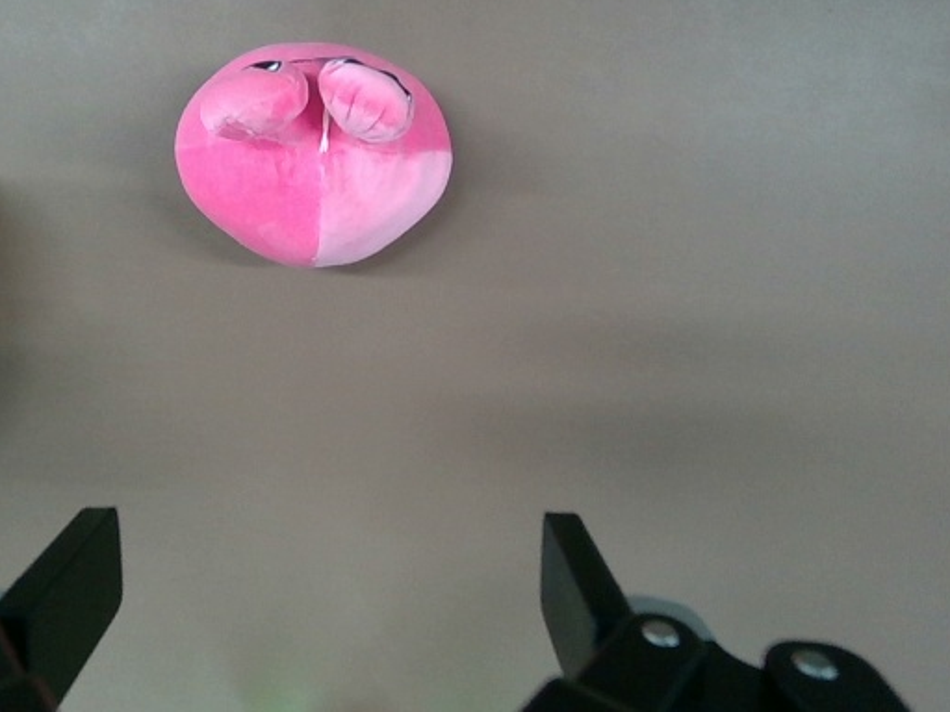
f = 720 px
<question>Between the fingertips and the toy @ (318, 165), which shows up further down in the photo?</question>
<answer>The fingertips</answer>
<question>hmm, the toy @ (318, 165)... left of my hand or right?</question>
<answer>Left</answer>
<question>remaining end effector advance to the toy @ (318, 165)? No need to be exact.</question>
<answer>~11 in</answer>
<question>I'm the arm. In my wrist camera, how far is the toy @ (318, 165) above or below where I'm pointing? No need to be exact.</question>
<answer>Up by 4 in</answer>
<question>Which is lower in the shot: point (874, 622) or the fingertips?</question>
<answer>Point (874, 622)</answer>
